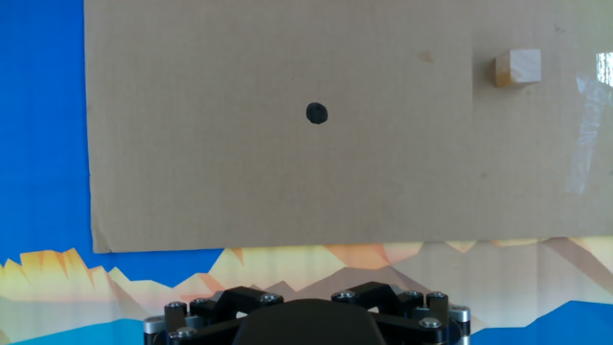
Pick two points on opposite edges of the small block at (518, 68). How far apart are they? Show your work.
Real size ~ 3.3 cm
Opposite edges: (518, 50), (518, 85)
Size in pixels = 85 - 50 = 35 px
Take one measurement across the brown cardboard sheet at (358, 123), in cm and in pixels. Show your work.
Real size ~ 49.9 cm
Opposite edges: (88, 126), (580, 121)
Size in pixels = sqrt((580 - 88)**2 + (126 - 121)**2) = 492 px
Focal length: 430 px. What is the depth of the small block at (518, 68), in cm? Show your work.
Depth = focal length * real size / size in pixels = 430 * 3.3 / 35 = 40.5 cm
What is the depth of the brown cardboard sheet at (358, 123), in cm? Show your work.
Depth = focal length * real size / size in pixels = 430 * 49.9 / 492 = 43.6 cm
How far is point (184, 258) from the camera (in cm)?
44.0
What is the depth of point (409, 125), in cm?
44.1
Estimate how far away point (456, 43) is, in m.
0.441
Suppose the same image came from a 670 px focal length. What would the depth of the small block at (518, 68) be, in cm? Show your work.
Depth = focal length * real size / size in pixels = 670 * 3.3 / 35 = 63.2 cm
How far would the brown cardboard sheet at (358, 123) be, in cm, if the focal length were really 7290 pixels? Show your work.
Depth = focal length * real size / size in pixels = 7290 * 49.9 / 492 = 739.4 cm
